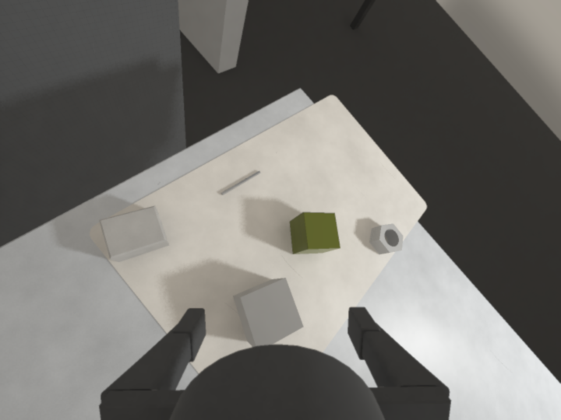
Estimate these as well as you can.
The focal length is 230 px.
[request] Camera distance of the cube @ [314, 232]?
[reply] 249 millimeters
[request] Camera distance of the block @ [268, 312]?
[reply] 206 millimeters
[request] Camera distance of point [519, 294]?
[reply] 1844 millimeters
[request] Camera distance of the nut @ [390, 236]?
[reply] 329 millimeters
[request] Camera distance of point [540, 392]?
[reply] 348 millimeters
